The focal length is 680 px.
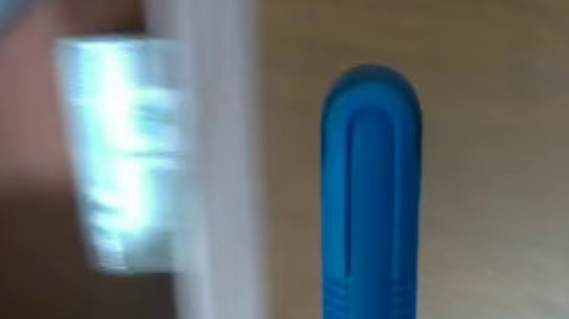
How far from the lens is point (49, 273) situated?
0.296 m

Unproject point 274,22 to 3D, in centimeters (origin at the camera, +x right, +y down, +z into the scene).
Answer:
(-0.3, -5.1, 26.2)

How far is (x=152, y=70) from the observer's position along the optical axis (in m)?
0.243

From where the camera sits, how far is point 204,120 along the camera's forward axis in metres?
0.196

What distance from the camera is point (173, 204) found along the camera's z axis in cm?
25.1

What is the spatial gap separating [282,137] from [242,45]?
0.038 m

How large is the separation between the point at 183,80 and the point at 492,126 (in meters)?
0.129

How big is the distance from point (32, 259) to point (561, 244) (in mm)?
219

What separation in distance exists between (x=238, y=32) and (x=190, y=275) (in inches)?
3.91

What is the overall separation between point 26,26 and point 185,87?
12.7cm

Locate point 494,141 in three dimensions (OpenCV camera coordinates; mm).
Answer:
(81, -7, 257)

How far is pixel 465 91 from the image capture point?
0.255 meters

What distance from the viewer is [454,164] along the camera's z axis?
261 mm

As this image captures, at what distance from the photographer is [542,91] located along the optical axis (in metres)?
0.250

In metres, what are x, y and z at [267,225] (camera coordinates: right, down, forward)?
(-0.006, 0.027, 0.278)

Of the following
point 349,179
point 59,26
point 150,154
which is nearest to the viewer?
point 349,179

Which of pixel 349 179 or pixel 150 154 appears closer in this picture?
pixel 349 179

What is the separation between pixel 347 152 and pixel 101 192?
198 mm

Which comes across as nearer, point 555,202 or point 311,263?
point 555,202

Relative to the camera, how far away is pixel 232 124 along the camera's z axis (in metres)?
0.241

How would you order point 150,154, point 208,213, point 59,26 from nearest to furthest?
point 208,213 → point 150,154 → point 59,26

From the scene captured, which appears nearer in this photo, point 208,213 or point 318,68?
point 208,213

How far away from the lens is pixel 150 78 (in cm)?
24.3
